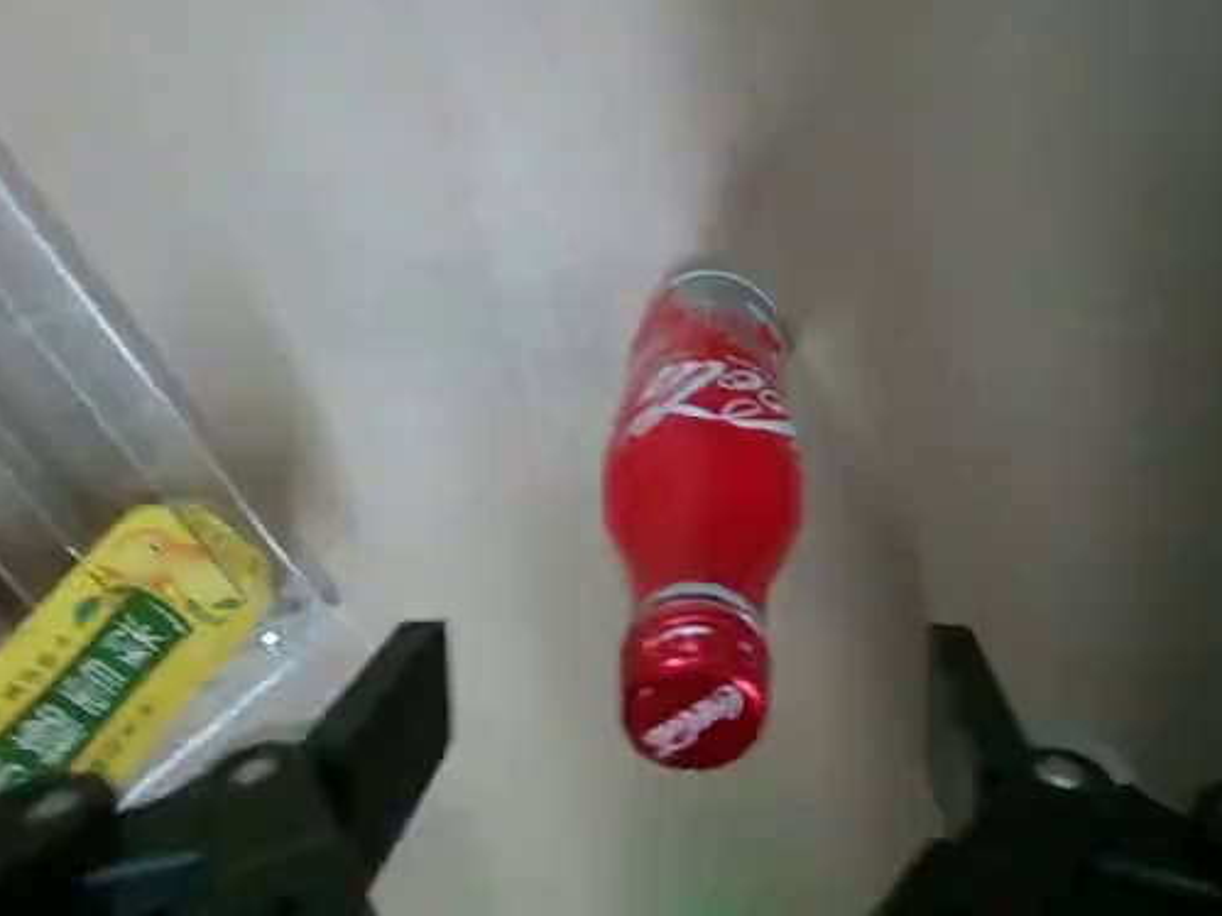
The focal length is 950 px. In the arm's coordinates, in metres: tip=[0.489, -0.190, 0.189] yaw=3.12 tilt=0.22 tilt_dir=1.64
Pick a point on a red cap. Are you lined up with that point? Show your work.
Red cap: pixel (696, 684)
Where the gripper would land: (705, 445)
Error right in the image: about 0.000 m
Error up in the image: about -0.017 m
Image right, in the arm's axes = (cos(yaw), sin(yaw)) = (cos(3.12), sin(3.12)) = (-1.000, 0.022)
Image up, in the arm's axes = (-sin(yaw), cos(yaw)) = (-0.022, -1.000)
Move = error right * image right + error up * image up = 0.000 * (-1.000, 0.022) + (-0.017) * (-0.022, -1.000) = (0.000, 0.017) m
Goal = tip + move = (0.489, -0.190) + (0.000, 0.017) = (0.489, -0.173) m
Distance to move = sqrt(0.000^2 + 0.017^2) = 0.017 m
Lined up (within 0.02 m)? 0.017 < 0.02, so yes
